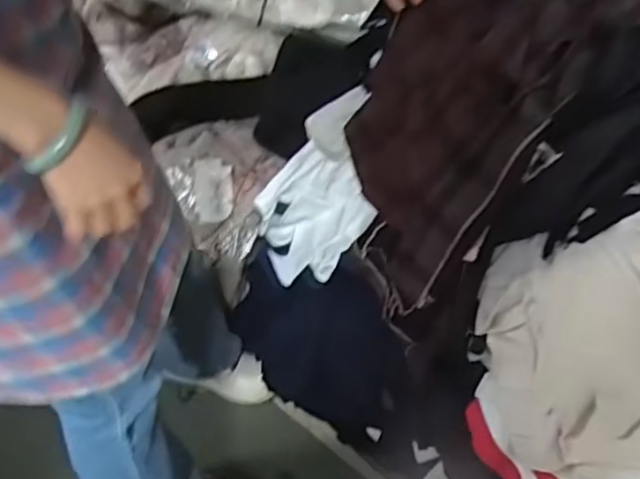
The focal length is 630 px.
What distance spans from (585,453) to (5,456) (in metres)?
0.840

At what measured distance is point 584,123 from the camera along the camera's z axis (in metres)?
0.586

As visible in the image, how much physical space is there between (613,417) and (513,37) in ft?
1.209

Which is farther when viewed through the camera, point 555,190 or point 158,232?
point 158,232

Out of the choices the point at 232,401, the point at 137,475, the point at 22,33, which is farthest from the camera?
the point at 232,401

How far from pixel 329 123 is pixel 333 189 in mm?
97

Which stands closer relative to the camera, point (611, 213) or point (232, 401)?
point (611, 213)

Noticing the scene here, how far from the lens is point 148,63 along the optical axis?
3.747 feet

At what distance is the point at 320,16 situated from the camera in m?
1.050

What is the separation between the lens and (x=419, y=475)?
0.829m

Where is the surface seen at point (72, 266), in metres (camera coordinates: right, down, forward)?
(-0.220, 0.024, 0.561)

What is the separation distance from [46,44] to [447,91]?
387 mm

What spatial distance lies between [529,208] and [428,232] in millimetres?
104

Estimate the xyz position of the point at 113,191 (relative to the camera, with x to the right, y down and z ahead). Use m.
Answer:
(-0.155, -0.036, 0.474)

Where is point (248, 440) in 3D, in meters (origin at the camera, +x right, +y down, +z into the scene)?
(-0.121, 0.340, 1.056)

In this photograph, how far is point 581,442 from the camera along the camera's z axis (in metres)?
0.569

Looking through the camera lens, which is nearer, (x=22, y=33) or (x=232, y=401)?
(x=22, y=33)

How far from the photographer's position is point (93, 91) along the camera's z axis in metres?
0.652

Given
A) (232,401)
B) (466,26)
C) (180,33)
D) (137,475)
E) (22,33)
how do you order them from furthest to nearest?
(180,33)
(232,401)
(137,475)
(466,26)
(22,33)

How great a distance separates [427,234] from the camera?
2.165 ft

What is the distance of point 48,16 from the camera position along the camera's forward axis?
520 mm

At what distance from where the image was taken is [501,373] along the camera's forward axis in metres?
0.647

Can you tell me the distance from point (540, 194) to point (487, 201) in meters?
0.055
